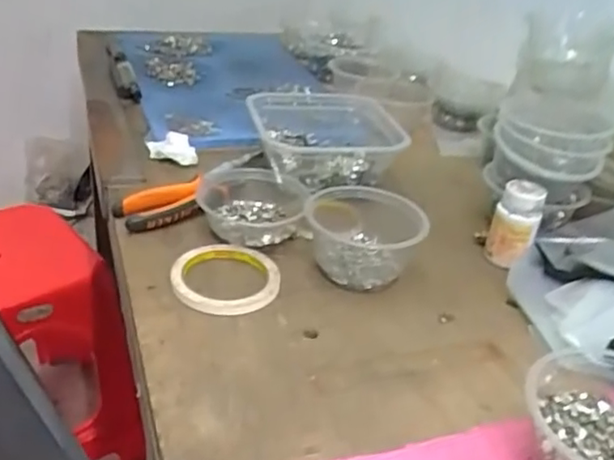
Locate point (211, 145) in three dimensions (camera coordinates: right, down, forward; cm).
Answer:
(-12.4, -11.1, 81.1)

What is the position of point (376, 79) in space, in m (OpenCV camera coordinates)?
(0.108, -0.234, 0.966)

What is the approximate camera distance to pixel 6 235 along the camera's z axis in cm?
103.8

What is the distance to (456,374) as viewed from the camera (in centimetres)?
50.4

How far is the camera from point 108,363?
106.1 centimetres

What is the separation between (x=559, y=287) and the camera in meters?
0.595

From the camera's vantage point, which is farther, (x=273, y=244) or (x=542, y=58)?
(x=542, y=58)

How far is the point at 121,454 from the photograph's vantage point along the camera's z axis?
3.720 ft

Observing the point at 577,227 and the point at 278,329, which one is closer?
the point at 278,329

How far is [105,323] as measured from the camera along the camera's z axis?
1015 mm

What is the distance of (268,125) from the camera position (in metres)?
0.780

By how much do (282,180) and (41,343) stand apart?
0.903m

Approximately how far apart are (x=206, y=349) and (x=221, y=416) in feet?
0.231

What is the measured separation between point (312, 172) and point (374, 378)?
0.949 ft

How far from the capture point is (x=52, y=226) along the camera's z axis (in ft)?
3.427

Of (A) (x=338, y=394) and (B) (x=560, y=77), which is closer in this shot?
(A) (x=338, y=394)

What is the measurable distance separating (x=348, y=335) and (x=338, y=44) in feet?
2.317

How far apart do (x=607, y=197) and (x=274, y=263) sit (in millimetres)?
375

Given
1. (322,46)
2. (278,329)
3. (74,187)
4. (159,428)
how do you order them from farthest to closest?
(74,187), (322,46), (278,329), (159,428)

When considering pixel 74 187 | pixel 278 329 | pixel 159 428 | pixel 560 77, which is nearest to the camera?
pixel 159 428

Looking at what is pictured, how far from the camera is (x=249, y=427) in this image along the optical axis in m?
0.433

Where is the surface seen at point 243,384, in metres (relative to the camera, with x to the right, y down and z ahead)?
(-0.047, 0.115, 0.461)

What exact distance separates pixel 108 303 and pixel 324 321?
0.570m
